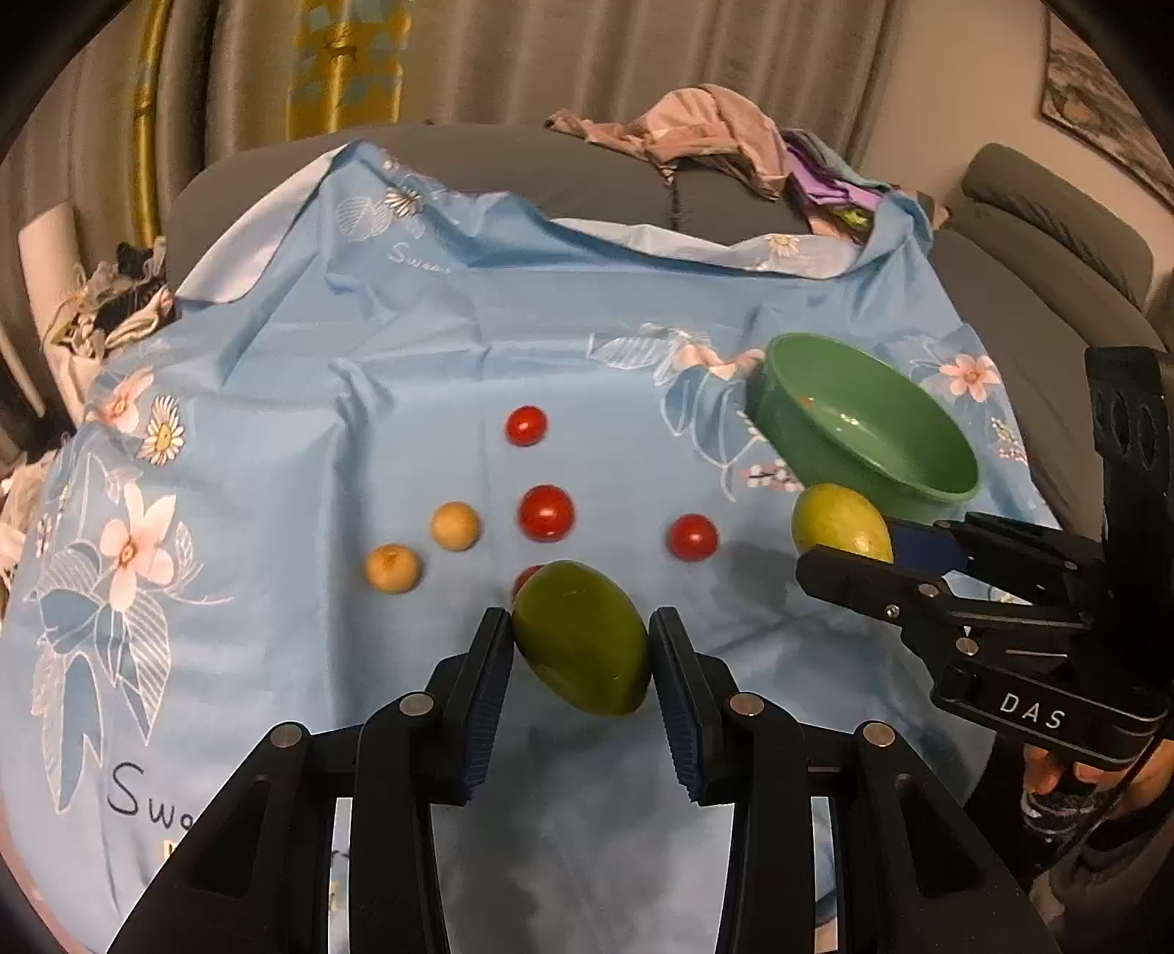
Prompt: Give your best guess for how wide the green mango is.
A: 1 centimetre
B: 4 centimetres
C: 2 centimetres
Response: B: 4 centimetres

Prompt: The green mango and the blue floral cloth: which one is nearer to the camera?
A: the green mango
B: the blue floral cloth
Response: A: the green mango

